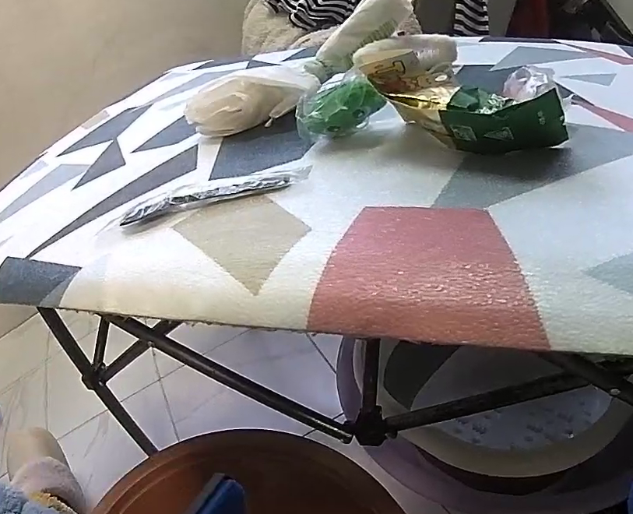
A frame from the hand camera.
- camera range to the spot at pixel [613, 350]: 12.9 centimeters.
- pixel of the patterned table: [431, 268]
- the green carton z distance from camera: 21.4 centimeters.
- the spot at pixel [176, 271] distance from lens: 21.8 centimeters.
